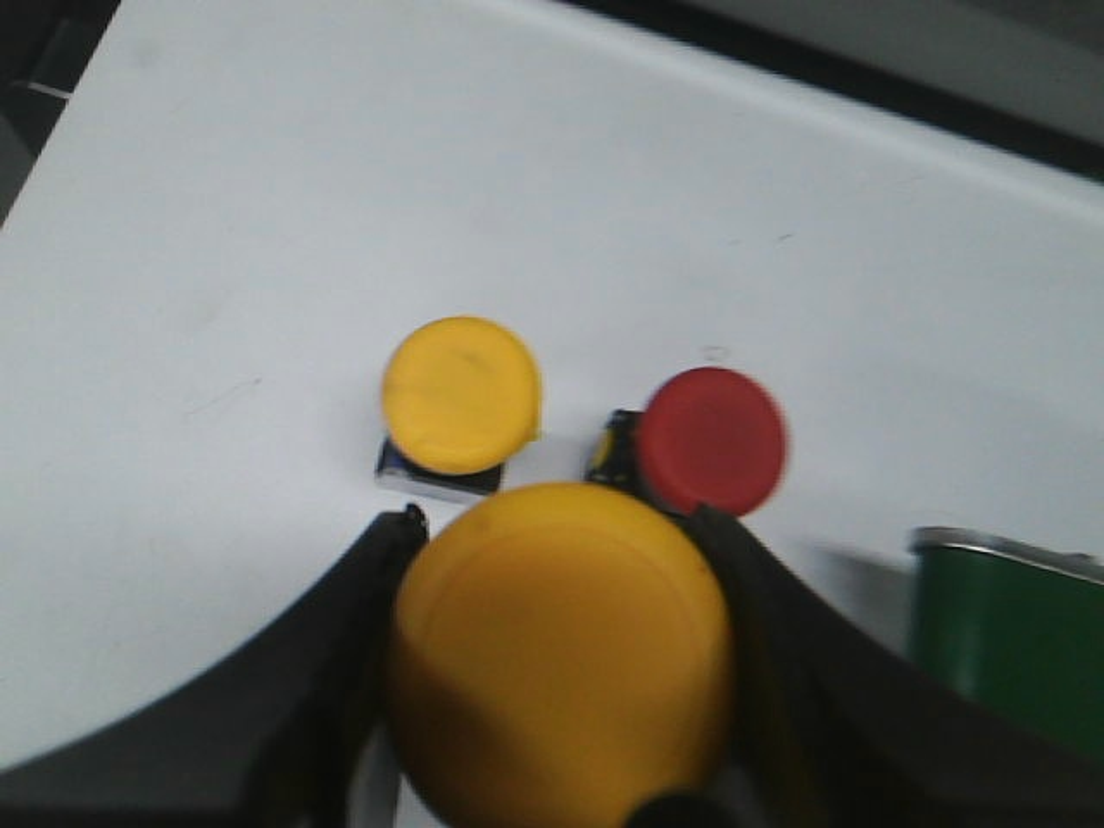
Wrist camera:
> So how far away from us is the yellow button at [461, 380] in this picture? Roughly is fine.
19cm
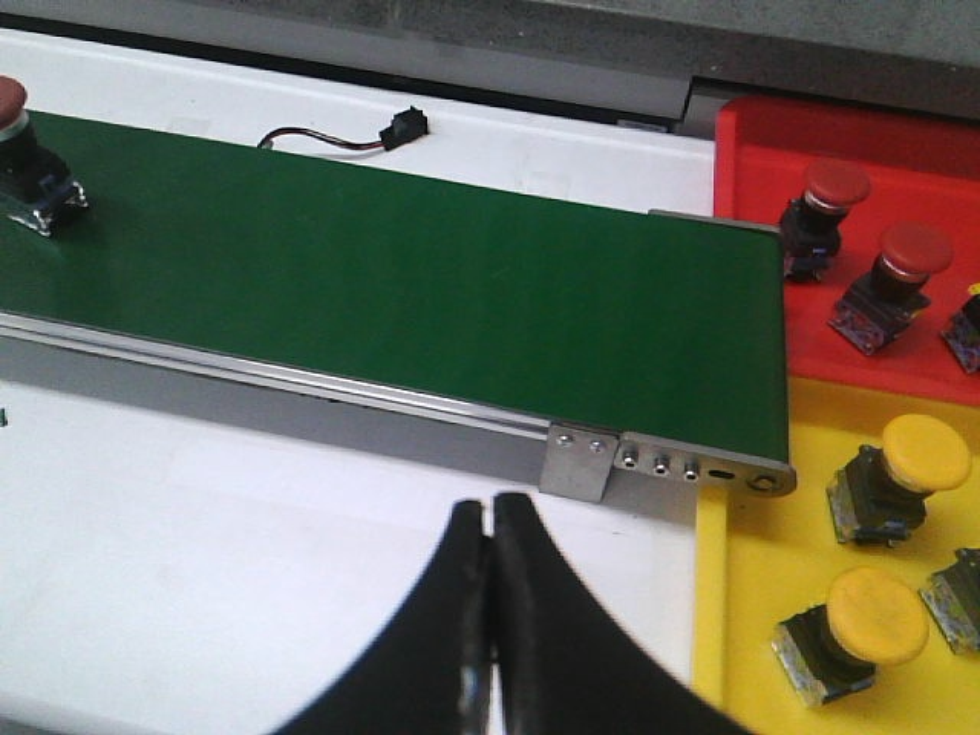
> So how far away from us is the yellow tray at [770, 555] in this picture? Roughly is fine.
39cm
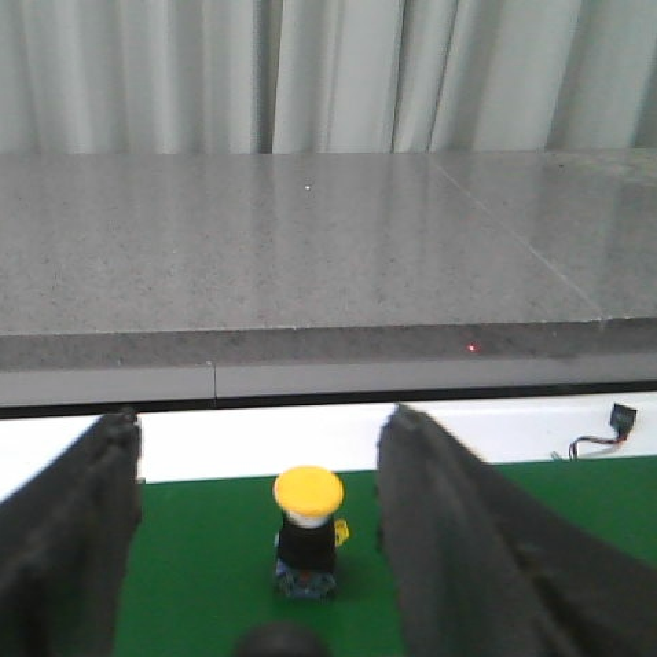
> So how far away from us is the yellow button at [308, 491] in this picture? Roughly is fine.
37cm
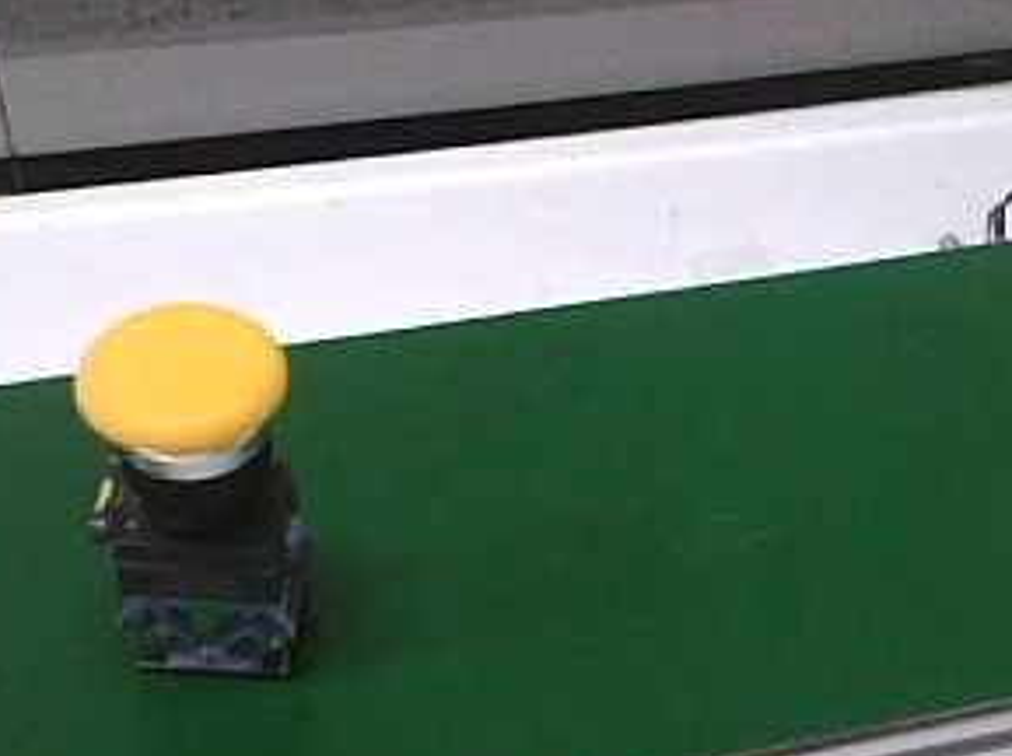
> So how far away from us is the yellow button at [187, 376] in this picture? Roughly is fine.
31cm
